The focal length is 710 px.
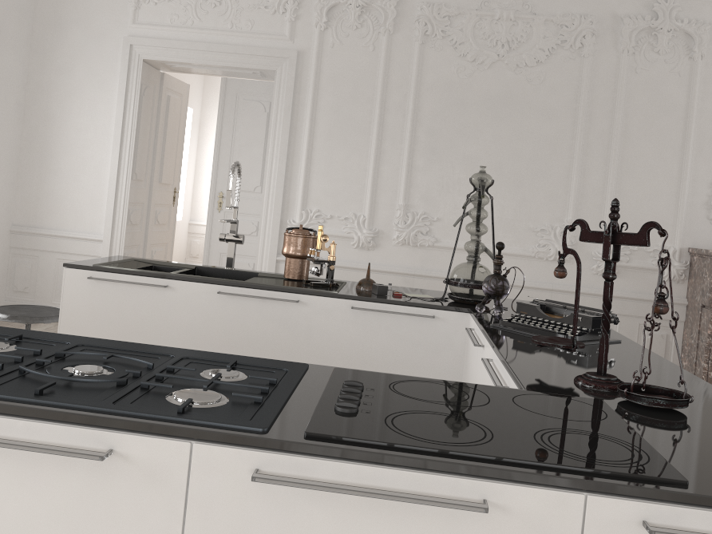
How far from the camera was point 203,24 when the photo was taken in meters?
6.07

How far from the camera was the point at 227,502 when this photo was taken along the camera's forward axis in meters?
1.18

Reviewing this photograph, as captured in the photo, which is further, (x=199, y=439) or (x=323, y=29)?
(x=323, y=29)

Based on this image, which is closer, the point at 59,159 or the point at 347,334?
the point at 347,334

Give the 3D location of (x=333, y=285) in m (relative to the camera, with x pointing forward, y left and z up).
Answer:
(3.47, 0.11, -0.09)

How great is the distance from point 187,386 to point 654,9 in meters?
5.69

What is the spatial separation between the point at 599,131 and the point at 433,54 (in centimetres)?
154

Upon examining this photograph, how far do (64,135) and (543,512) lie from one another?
6070mm

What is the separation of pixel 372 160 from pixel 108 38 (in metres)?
2.61

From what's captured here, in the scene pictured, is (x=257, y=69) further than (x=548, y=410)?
Yes

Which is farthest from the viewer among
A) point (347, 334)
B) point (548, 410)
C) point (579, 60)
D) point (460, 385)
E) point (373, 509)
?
point (579, 60)

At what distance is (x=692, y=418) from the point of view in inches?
63.3

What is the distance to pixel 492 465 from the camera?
116 cm

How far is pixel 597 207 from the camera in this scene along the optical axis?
595 centimetres

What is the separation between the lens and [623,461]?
1.23 m

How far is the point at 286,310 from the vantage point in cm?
322

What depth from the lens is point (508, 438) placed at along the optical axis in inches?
50.8

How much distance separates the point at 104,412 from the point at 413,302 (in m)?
2.08

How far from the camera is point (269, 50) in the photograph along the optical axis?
6.00m

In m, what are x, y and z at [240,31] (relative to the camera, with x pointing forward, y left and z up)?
(6.04, 1.01, 2.06)

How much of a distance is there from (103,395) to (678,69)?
581 cm

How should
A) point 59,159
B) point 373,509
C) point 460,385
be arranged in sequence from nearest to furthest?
point 373,509, point 460,385, point 59,159

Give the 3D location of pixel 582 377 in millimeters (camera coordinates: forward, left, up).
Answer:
(1856, -584, -282)
